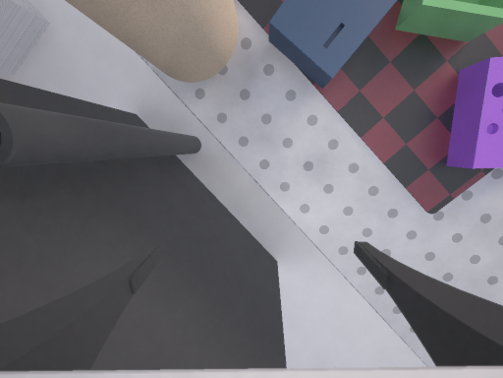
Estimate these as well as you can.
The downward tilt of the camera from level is 78 deg.
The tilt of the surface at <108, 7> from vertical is 0 deg.
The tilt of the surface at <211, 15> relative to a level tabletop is 90 deg.
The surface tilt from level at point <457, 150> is 90 deg.
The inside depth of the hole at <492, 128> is 0.2 inches.
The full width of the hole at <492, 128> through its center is 0.5 inches.
